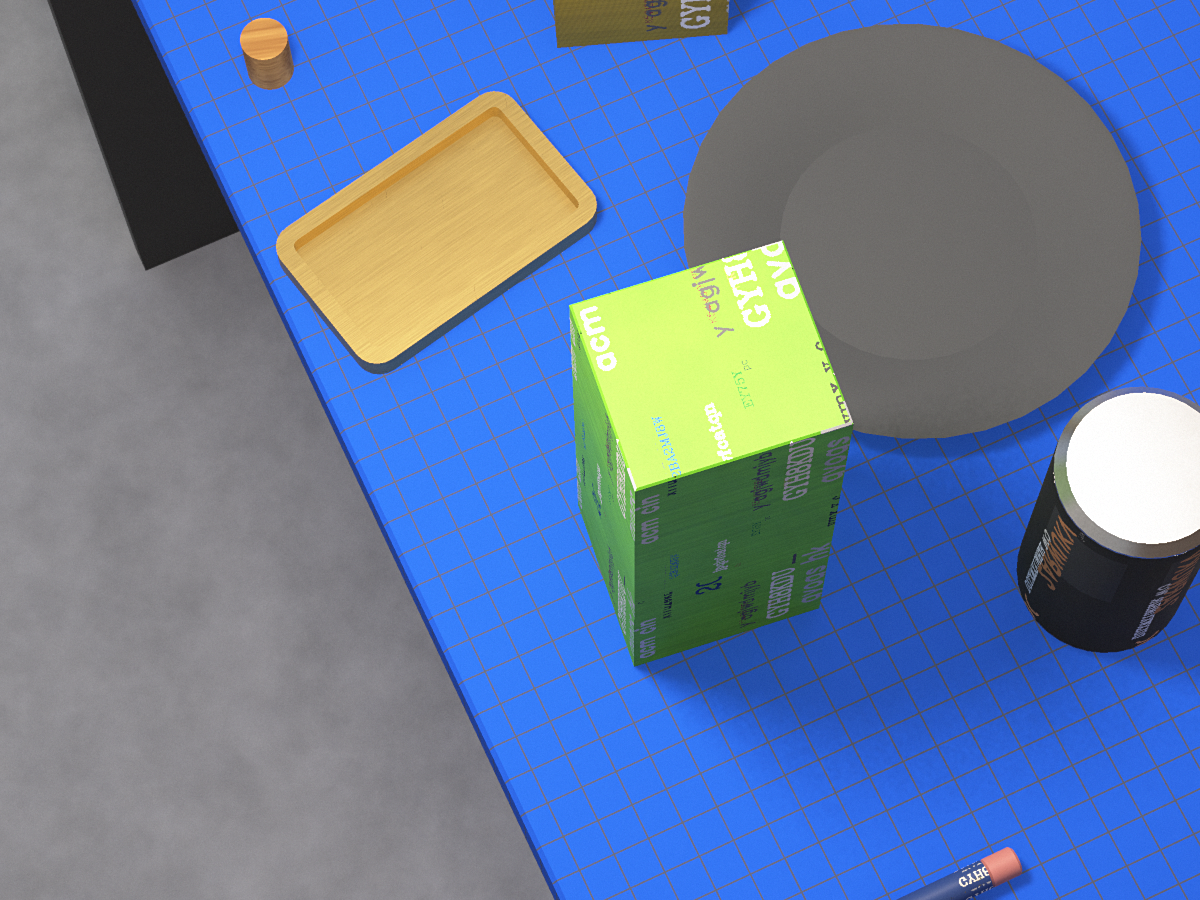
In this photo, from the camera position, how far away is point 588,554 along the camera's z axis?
122.4cm

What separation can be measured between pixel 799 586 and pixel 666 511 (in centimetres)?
14.4

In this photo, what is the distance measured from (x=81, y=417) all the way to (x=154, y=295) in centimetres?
10.7

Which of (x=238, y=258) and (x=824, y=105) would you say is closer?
(x=824, y=105)

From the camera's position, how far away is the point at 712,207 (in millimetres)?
1261

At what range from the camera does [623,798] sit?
118.8 cm

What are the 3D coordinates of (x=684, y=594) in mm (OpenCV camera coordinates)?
(31, 54, 1141)

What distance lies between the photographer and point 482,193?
1278 millimetres

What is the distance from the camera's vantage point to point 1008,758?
119.2 cm

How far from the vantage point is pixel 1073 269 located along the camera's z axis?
4.118 ft

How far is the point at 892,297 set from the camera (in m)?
1.258

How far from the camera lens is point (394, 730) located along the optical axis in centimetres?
212.9

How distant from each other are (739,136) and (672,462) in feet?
0.933

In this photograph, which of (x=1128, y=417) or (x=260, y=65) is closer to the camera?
(x=1128, y=417)

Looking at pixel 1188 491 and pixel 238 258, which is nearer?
pixel 1188 491

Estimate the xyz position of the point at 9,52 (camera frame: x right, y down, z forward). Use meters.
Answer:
(-0.445, -0.300, 2.321)

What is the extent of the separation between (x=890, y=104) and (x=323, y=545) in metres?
0.970
